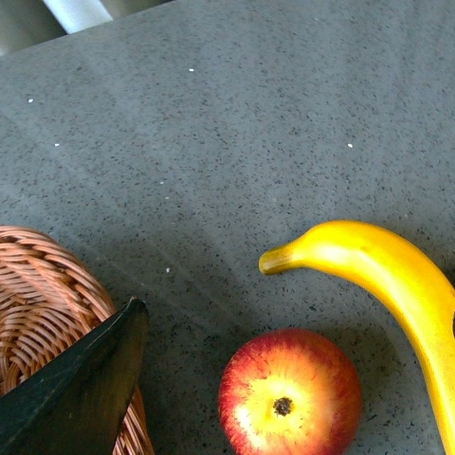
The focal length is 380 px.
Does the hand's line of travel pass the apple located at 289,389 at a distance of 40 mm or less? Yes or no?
no

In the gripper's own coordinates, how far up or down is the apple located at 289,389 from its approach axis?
down by 78 mm

